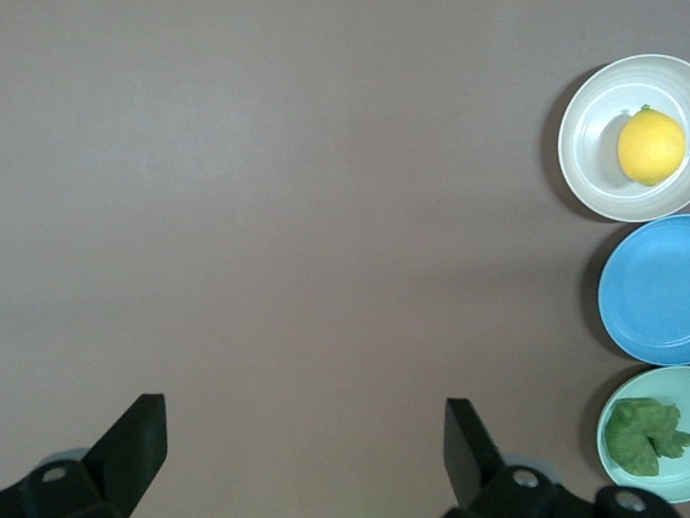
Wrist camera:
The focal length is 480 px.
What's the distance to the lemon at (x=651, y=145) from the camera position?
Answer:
20.9 in
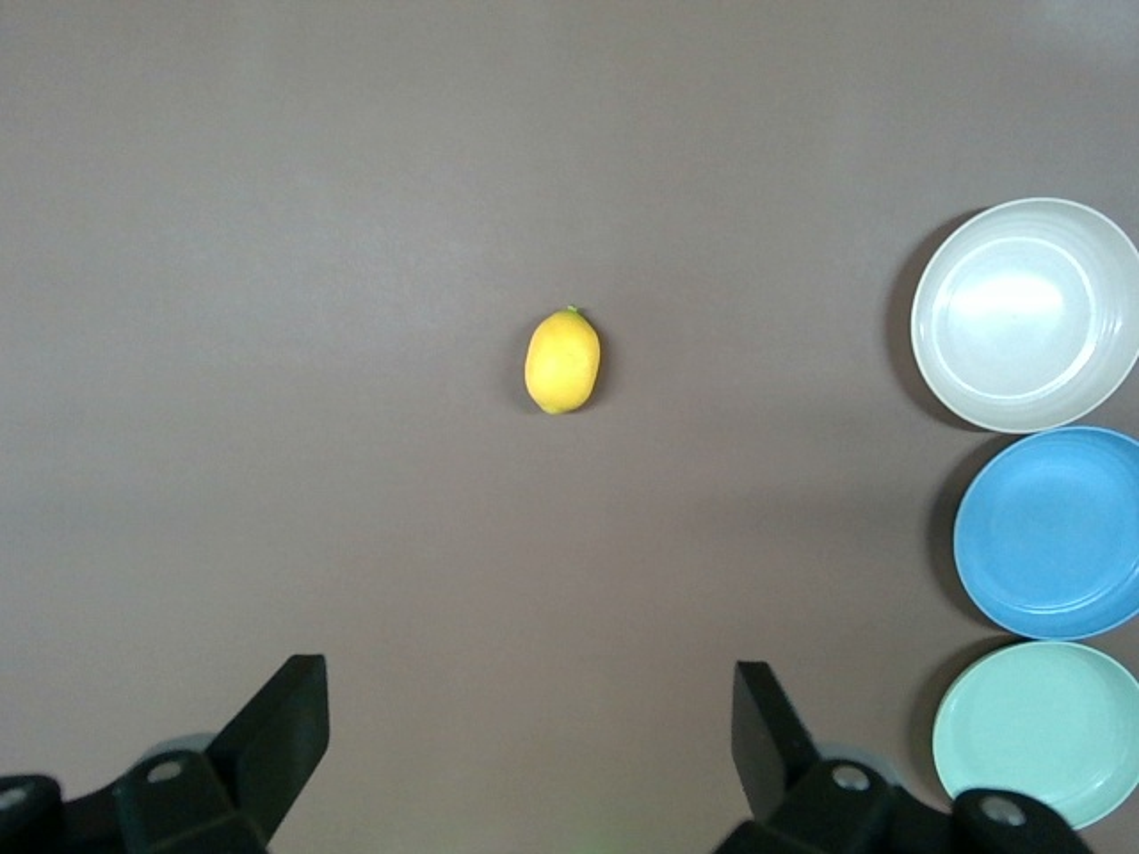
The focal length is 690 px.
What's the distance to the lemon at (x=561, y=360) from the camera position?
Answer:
22.5 in
